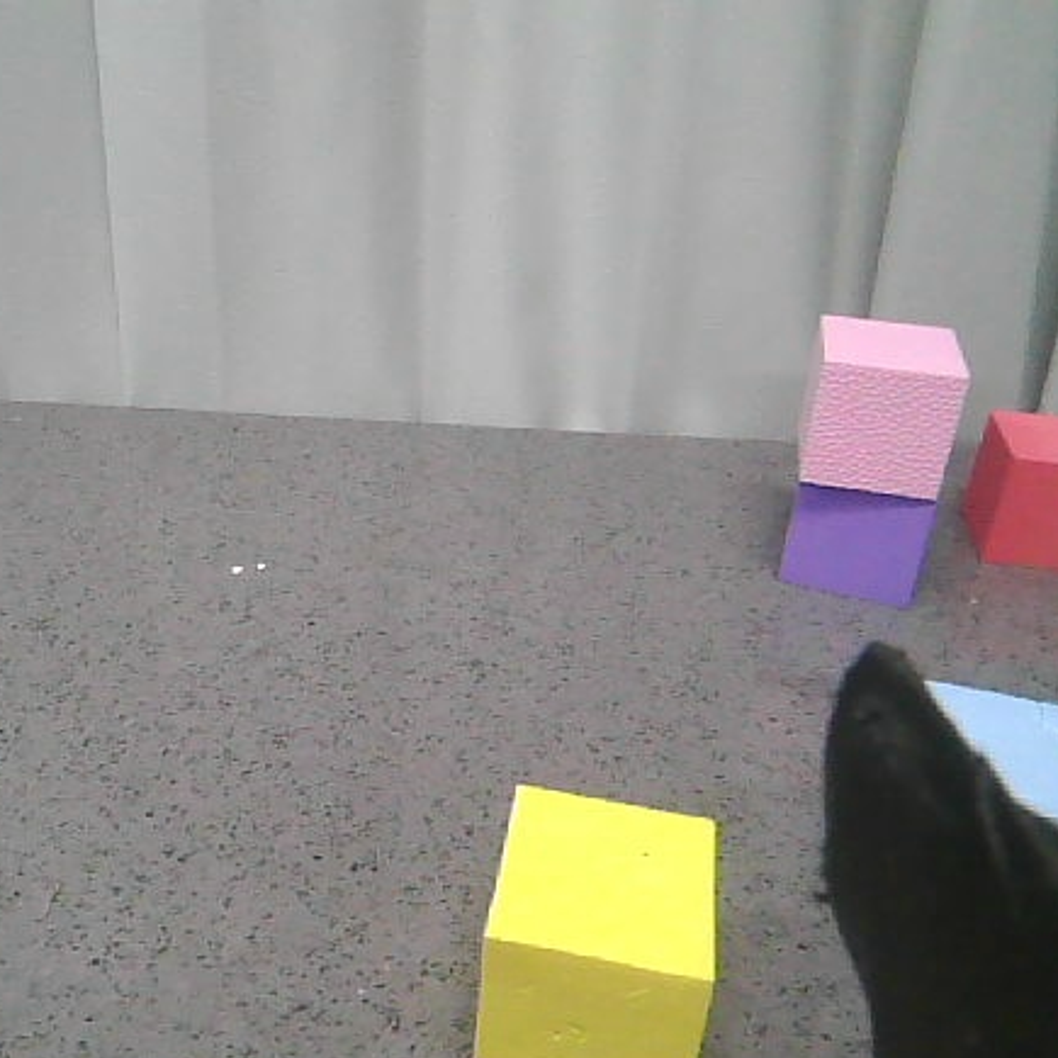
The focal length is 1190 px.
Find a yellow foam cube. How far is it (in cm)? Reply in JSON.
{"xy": [601, 930], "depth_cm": 31.6}
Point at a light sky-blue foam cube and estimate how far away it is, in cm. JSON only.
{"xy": [1022, 735], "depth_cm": 39.7}
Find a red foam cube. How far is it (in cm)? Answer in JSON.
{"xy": [1054, 492], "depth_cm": 58.3}
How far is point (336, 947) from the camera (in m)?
0.386
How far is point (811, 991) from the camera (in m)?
0.378
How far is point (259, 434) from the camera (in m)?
0.715
